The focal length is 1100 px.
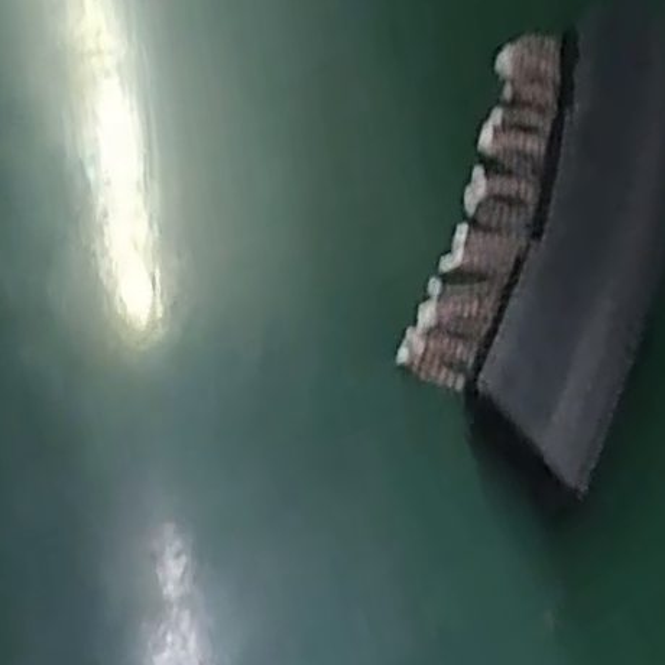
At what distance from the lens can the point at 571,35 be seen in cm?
33.5

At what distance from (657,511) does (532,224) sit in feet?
0.314

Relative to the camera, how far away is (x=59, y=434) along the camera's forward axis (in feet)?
0.838

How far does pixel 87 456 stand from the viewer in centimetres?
26.1

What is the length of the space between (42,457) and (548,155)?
16.1 centimetres

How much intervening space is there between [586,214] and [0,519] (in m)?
0.170

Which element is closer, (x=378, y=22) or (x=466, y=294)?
(x=466, y=294)

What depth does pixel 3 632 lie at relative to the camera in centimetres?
28.3

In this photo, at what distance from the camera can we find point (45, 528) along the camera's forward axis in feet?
0.894

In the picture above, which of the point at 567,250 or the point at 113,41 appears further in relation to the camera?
the point at 113,41

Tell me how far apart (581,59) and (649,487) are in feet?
0.413

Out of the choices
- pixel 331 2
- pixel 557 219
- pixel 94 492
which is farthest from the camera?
pixel 331 2

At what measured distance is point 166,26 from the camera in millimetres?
623

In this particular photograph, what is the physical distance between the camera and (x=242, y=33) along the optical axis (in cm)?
66.2

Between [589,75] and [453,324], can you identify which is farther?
[589,75]

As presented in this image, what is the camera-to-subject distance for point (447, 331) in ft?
0.958

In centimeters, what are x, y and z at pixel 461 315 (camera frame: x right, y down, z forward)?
(3.4, -0.4, 29.2)

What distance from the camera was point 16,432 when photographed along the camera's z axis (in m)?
0.256

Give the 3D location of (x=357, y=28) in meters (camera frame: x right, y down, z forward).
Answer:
(0.015, -0.189, 0.701)

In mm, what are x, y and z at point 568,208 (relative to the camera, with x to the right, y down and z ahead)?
(63, -33, 299)

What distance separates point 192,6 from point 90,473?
1.341 feet

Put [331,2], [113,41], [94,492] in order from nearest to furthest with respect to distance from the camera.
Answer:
1. [94,492]
2. [113,41]
3. [331,2]

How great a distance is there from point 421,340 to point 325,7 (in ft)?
1.416
